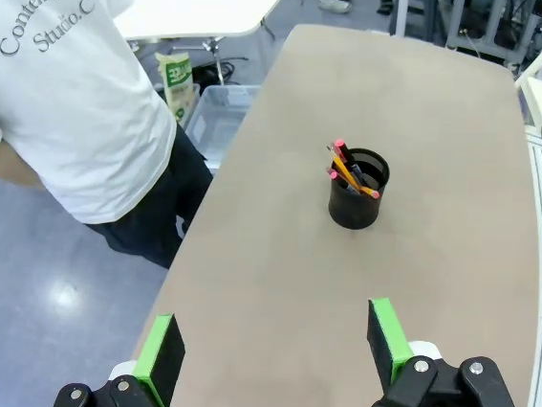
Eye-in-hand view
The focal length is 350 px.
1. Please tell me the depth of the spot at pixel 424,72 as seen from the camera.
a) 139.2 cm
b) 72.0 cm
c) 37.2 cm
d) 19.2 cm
b
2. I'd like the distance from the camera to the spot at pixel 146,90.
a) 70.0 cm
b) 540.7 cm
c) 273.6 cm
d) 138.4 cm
a
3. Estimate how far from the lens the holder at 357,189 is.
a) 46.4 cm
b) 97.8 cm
a
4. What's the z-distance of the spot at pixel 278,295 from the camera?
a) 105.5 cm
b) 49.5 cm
b
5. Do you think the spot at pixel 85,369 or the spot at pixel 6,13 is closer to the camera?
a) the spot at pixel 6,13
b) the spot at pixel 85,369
a
